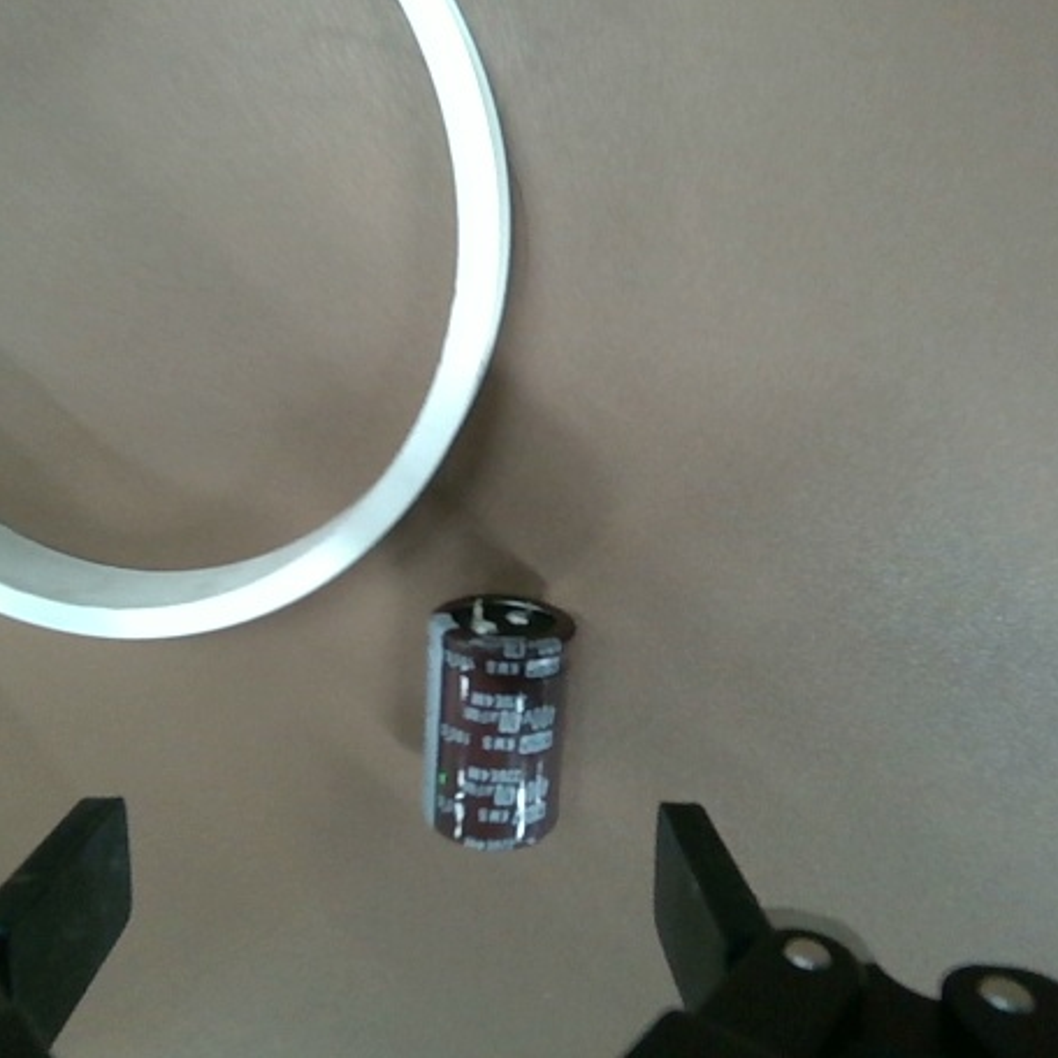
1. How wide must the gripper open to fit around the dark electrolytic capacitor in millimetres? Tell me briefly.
Just about 28 mm.
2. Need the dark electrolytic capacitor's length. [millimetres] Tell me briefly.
It comes to about 53 mm.
